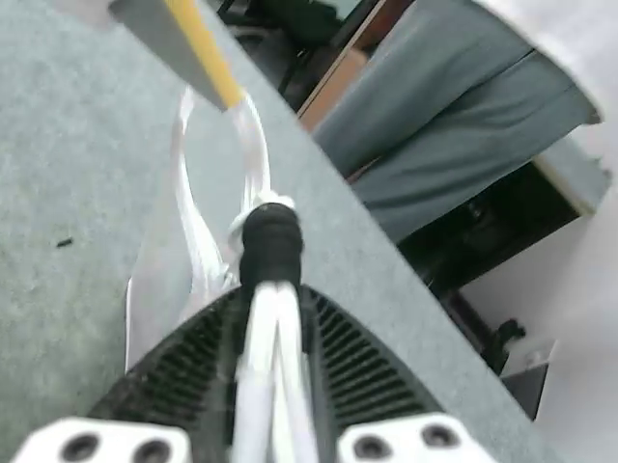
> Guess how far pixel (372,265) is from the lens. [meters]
0.546 meters
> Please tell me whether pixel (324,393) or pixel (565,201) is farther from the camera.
Pixel (565,201)
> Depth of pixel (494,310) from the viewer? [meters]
1.768 meters
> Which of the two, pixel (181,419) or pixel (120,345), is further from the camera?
Pixel (120,345)
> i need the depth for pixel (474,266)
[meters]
1.712 meters
